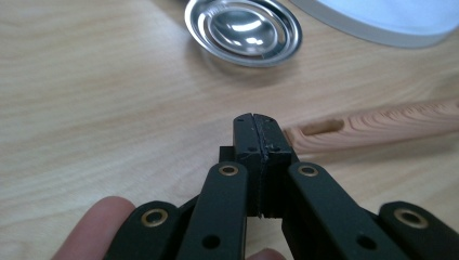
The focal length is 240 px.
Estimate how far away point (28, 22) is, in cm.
13.1
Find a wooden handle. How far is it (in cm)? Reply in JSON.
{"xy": [418, 120], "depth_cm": 12.0}
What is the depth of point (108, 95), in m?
0.12
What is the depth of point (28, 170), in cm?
9.5
